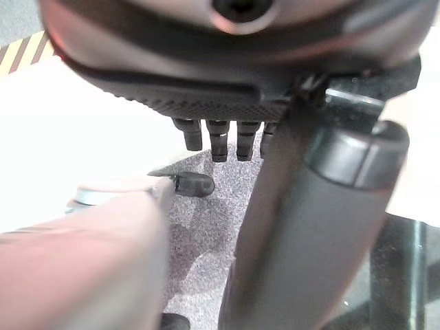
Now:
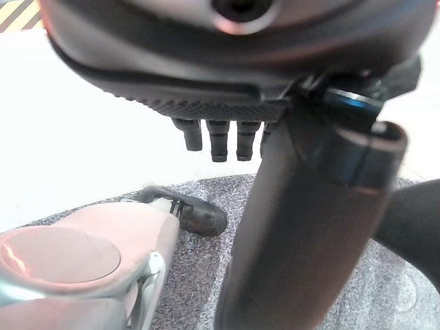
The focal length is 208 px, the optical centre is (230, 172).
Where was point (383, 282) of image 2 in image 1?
hidden
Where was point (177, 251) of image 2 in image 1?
[185, 213]
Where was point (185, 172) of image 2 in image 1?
[174, 155]
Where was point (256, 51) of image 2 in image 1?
on the gripper
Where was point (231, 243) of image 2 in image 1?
[222, 198]
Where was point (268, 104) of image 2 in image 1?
on the gripper
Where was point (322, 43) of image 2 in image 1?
on the gripper
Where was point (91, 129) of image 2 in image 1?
[94, 141]
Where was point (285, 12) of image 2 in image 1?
on the gripper
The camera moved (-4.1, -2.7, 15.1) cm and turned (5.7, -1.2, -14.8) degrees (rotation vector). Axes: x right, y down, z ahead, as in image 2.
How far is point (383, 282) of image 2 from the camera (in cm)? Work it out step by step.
Match in image 1: hidden, so can't triangulate
Depth ≈ 50.8 cm
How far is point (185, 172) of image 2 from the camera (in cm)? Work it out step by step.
Match in image 1: (174, 155)
Lens distortion: small
With the camera's turn undone = (174, 155) rotated by (-5.7, 1.2, 14.8) degrees = (182, 163)
Parallax in y = 163 - 172 = -9 px, too small to triangulate
Depth ≈ 45.9 cm
